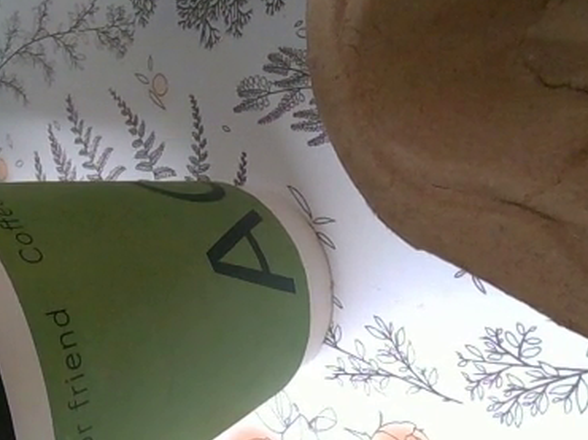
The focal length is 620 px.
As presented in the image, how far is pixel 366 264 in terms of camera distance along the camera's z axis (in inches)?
6.57

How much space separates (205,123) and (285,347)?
0.080 metres

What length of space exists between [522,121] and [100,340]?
0.085m

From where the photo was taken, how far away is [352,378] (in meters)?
0.175

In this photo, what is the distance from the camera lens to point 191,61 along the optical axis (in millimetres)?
197

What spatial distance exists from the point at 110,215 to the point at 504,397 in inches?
3.93

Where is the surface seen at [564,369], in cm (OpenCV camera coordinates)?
(5.9, 3.3, 13.9)

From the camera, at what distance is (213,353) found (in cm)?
12.7

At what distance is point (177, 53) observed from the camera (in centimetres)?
20.0

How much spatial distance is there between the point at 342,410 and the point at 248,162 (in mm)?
78

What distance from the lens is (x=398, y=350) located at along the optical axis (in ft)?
0.540

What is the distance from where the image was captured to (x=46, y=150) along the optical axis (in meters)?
0.259

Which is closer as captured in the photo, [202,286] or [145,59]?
[202,286]

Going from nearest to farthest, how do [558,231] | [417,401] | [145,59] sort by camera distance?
[558,231]
[417,401]
[145,59]

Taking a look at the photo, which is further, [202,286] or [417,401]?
[417,401]

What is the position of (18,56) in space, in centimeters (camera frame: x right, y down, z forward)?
(-11.9, -7.1, 26.2)

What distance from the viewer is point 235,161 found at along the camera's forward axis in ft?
0.628

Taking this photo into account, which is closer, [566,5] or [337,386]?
[566,5]

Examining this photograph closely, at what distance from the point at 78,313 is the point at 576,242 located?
7.9 centimetres

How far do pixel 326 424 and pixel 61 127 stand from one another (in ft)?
0.520

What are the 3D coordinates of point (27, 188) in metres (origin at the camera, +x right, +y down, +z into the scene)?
(-0.053, -0.006, 0.120)

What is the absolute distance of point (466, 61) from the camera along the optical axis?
0.125 metres

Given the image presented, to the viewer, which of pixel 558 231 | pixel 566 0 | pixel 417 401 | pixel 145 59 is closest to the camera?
pixel 558 231
